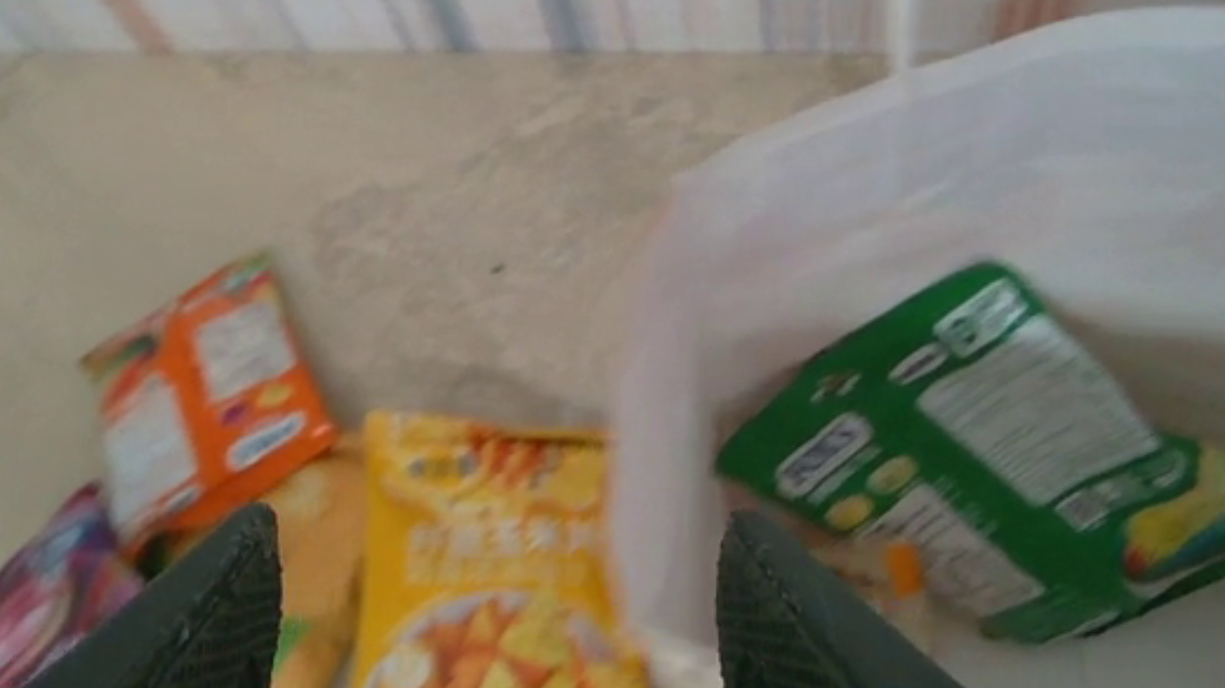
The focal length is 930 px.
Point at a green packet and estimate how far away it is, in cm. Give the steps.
Pixel: (957, 425)
Endpoints: (832, 344), (1157, 605)
Size in the image = sqrt((1157 - 832)**2 + (605 - 344)**2) = 417 px
Real size ~ 15.8 cm
Distance = focal length * real size / size in the image = 930 * 15.8 / 417 = 35.2 cm
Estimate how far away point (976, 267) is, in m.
0.31
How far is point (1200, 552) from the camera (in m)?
0.32
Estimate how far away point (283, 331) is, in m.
0.54
